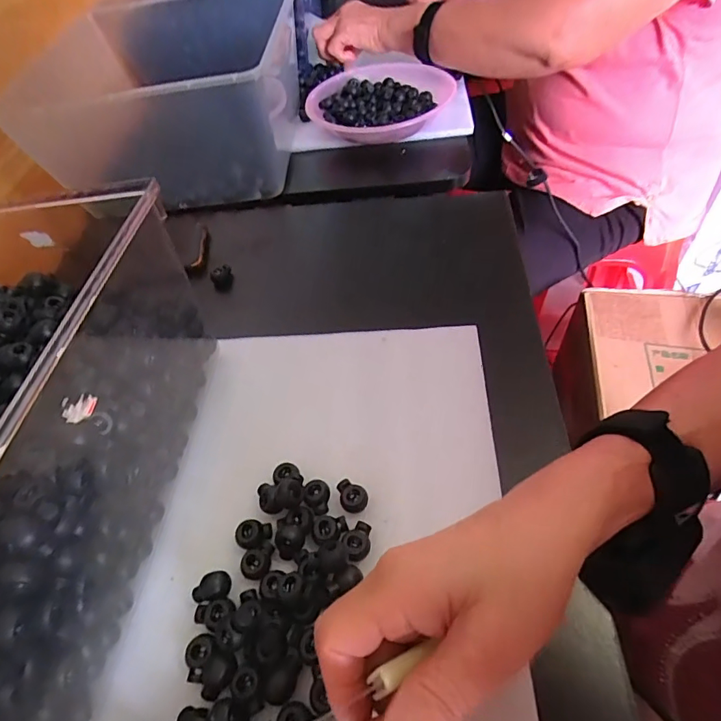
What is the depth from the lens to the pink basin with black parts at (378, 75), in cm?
77.3
